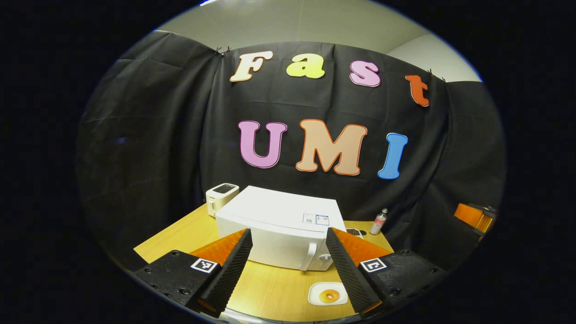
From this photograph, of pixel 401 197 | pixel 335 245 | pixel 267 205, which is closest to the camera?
pixel 335 245

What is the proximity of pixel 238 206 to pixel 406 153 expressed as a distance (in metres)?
0.898

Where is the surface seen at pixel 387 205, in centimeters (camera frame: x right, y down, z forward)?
(60.3, 29.1, 69.7)

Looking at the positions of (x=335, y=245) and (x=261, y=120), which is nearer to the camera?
(x=335, y=245)

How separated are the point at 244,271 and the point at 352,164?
0.738m

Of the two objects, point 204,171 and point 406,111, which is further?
point 204,171

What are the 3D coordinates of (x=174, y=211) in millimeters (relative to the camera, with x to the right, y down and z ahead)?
(-724, 347, 670)

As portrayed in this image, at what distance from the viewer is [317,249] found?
0.335 metres

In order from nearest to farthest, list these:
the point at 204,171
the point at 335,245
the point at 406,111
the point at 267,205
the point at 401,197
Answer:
the point at 335,245, the point at 267,205, the point at 406,111, the point at 401,197, the point at 204,171

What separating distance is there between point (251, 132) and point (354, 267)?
84.1 centimetres

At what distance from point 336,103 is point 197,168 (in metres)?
1.017

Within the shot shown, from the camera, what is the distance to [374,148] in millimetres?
684

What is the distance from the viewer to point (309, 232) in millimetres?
349

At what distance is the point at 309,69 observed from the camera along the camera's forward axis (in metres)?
0.697

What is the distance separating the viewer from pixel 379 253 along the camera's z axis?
73 millimetres

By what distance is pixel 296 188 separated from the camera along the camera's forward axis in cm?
78.4

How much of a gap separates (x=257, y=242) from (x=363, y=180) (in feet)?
2.089

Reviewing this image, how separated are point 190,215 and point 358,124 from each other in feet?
3.482

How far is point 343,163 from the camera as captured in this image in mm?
719

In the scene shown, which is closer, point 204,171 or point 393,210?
point 393,210

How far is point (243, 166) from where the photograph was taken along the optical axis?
850 mm

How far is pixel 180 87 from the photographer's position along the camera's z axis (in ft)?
1.982

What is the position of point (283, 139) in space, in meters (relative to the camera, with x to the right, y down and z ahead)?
(-0.024, -0.135, 0.770)
